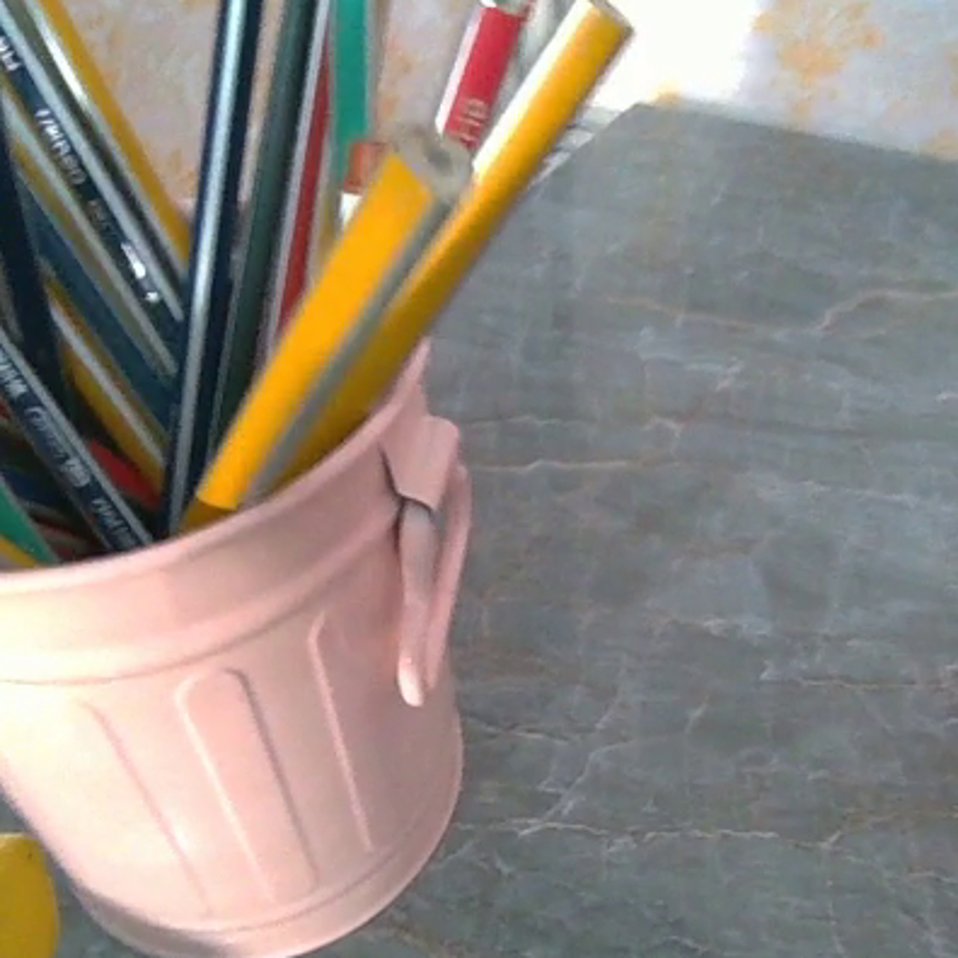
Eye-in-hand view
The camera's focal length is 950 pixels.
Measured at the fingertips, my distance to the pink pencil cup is 55 mm.
